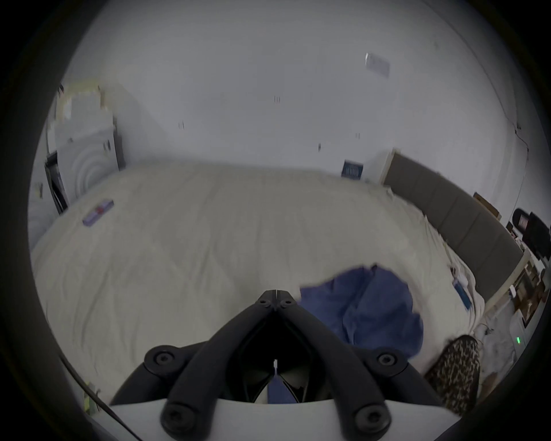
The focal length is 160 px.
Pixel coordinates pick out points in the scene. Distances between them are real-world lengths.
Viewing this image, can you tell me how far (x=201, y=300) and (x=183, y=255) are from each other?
0.132 meters

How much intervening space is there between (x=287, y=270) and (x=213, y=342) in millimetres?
331

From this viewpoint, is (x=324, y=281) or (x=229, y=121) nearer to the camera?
(x=324, y=281)

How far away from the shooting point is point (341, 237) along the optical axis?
0.502 meters

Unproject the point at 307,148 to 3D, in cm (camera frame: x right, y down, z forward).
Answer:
(22.0, -50.4, 104.3)

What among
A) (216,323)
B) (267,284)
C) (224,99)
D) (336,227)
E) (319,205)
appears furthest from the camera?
(224,99)

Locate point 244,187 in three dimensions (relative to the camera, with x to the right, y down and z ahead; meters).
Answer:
(-0.136, -0.145, 0.694)

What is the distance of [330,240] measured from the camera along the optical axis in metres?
0.481

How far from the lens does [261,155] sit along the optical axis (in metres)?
1.055

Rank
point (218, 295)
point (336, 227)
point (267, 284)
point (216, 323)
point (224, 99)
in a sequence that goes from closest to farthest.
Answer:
point (216, 323), point (218, 295), point (267, 284), point (336, 227), point (224, 99)

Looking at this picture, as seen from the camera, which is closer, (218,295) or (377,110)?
(218,295)

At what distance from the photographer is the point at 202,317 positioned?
24.7 centimetres

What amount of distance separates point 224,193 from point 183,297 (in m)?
0.443

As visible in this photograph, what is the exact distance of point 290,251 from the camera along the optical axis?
424mm

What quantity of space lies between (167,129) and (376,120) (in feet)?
5.013

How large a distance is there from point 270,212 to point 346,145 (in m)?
0.881

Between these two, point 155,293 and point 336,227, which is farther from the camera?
point 336,227

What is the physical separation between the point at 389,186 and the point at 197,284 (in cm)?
129.9

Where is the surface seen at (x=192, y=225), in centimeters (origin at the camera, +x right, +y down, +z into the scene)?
(-24.9, 1.4, 44.2)

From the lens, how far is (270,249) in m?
0.420

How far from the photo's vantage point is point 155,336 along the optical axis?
188 millimetres

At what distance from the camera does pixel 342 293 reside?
1.092ft

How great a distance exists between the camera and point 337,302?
0.314m
